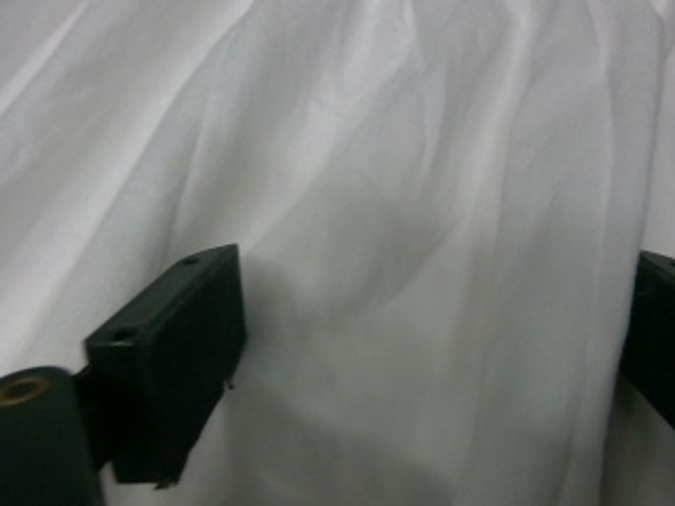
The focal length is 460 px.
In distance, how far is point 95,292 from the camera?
11.4cm

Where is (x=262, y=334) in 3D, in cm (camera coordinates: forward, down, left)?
(10.9, 1.9, 1.7)

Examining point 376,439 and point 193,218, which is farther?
point 193,218

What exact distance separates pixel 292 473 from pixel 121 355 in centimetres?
4.5

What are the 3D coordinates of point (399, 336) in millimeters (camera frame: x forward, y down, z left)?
(102, 19, -14)

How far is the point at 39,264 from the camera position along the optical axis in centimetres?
14.7

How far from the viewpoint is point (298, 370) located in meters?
0.101

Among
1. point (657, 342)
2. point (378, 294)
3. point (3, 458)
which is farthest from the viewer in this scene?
point (378, 294)

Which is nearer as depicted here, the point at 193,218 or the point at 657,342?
the point at 657,342

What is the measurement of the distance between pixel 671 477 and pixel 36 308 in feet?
0.487

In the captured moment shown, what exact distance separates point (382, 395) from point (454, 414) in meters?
0.015

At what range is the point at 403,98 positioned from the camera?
146mm

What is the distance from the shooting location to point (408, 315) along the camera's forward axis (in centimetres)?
10.6

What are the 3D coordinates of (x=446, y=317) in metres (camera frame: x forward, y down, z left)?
(0.104, 0.015, -0.025)

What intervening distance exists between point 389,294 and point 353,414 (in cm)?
3.0

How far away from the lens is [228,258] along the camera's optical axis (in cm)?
9.8

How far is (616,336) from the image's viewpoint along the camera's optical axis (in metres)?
0.088

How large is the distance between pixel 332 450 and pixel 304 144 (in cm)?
9.0

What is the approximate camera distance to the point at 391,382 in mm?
96

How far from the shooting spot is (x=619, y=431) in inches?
3.42

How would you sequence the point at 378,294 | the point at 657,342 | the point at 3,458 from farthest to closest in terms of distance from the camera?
1. the point at 378,294
2. the point at 657,342
3. the point at 3,458

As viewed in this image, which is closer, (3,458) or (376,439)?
(3,458)
